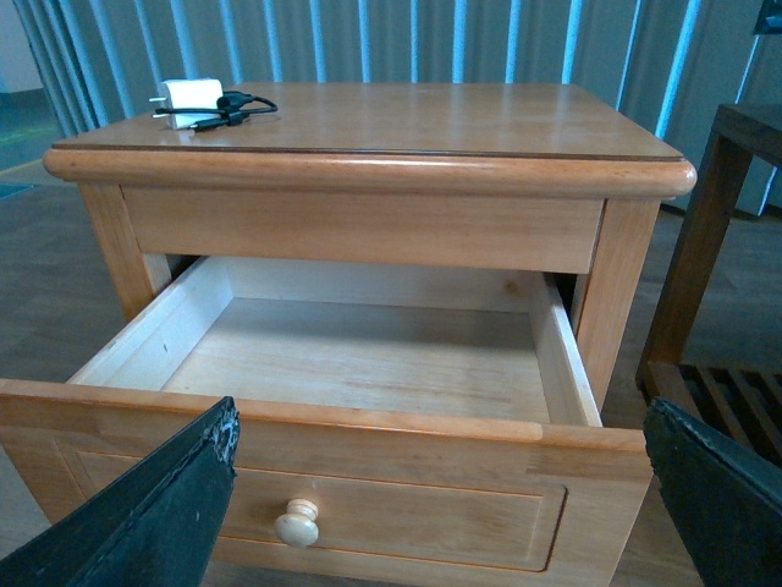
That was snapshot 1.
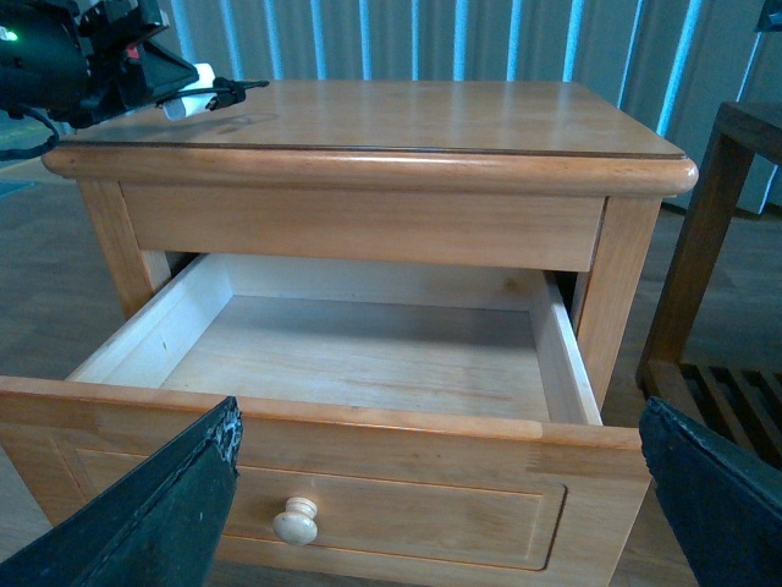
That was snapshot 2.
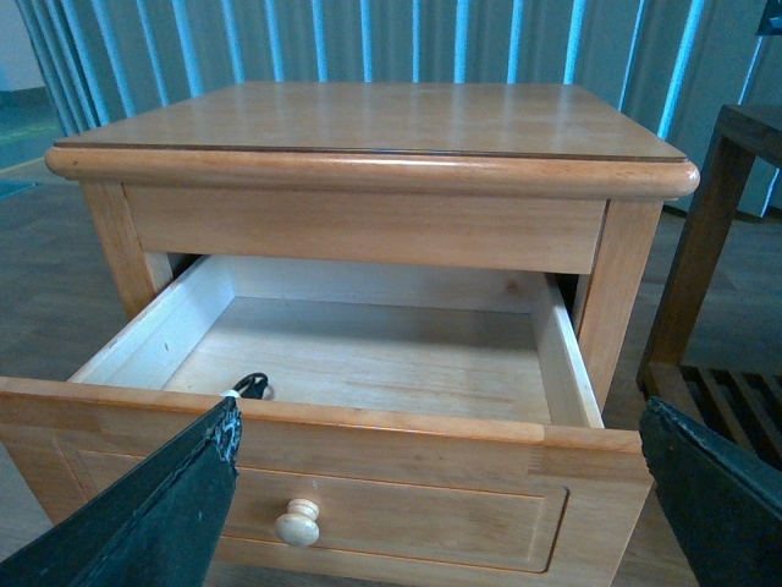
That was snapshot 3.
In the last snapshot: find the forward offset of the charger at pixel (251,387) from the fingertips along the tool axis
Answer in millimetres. 229 mm
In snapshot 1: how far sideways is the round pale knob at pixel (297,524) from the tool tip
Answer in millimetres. 60 mm to the left
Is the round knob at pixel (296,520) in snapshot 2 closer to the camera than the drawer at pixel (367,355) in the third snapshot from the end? yep
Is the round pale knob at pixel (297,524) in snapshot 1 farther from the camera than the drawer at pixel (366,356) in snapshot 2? nope
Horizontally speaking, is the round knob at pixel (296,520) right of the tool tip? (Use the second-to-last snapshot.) nope
